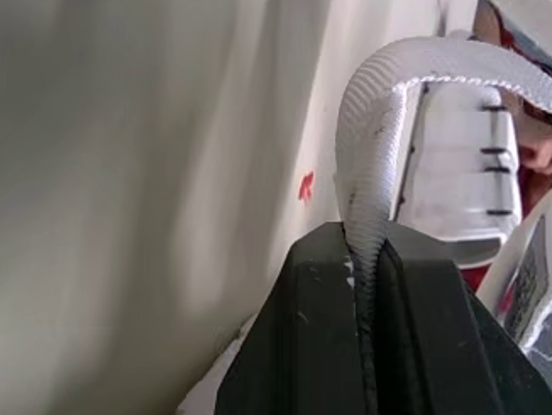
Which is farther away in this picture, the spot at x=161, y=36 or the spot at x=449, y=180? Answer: the spot at x=449, y=180
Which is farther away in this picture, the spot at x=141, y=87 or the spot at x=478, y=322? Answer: the spot at x=141, y=87
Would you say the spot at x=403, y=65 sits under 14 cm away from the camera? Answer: yes
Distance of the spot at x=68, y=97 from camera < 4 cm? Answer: no
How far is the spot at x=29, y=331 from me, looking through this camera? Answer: 8.4 cm
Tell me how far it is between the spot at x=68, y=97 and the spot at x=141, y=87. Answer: 1.6 cm
